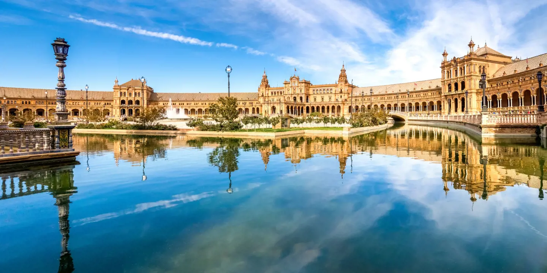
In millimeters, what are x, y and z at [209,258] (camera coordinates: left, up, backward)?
(929, -1777, -4355)

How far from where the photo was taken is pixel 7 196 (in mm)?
7441

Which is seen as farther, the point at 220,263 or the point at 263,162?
the point at 263,162

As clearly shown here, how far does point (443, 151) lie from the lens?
15883 mm

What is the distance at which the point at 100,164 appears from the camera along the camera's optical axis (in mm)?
12234

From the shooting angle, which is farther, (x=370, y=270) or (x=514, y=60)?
(x=514, y=60)

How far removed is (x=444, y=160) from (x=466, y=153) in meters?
3.23

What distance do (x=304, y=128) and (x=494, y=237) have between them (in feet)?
88.1

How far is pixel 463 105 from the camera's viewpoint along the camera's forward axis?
67688 millimetres

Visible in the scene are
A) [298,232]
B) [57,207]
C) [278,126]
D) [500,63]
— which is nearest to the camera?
[298,232]

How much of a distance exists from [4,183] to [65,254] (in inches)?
252

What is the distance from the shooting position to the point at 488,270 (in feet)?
13.1

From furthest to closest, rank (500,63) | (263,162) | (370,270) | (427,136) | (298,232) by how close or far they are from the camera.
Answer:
(500,63) → (427,136) → (263,162) → (298,232) → (370,270)

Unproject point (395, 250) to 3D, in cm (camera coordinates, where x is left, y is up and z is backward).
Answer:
(-185, -174, -454)

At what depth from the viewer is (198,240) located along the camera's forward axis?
16.1 feet

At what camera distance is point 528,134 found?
22125mm

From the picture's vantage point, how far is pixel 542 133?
2058 centimetres

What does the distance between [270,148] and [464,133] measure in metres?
22.8

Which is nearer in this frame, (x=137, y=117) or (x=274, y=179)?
(x=274, y=179)

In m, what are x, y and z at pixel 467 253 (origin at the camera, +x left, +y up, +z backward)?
(-2.90, -1.75, -4.45)

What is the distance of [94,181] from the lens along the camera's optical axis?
30.0ft

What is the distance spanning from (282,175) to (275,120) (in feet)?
71.6

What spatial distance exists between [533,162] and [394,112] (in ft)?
192
